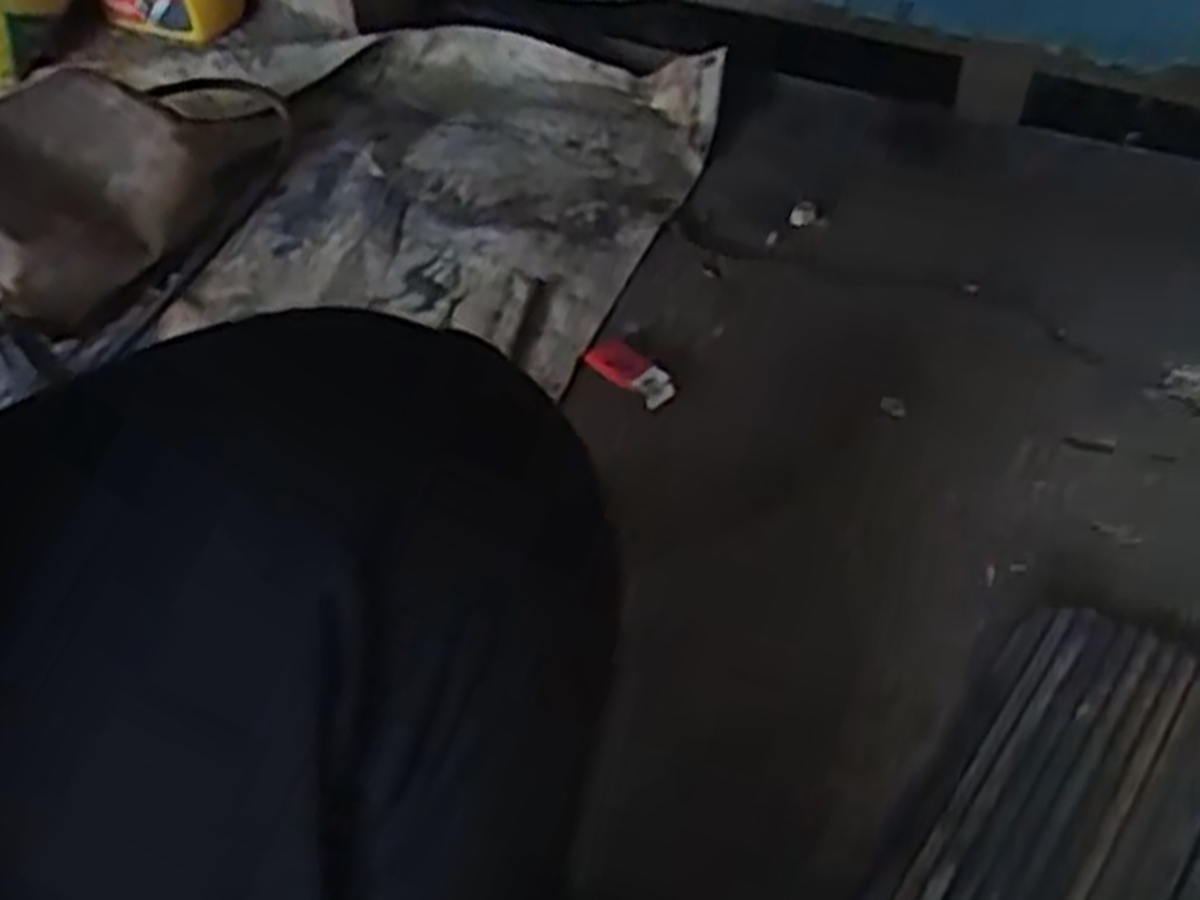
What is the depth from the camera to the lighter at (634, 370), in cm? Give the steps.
Edge pixels: (593, 345), (670, 400)
Real size across the view ≈ 7.5 cm
Size in the image = √((670 − 593)² + (400 − 345)²) = 95 px
Focal length ≈ 1210 px
Distance = focal length × real size / size in the image = 1210 × 7.5 / 95 = 95.5 cm
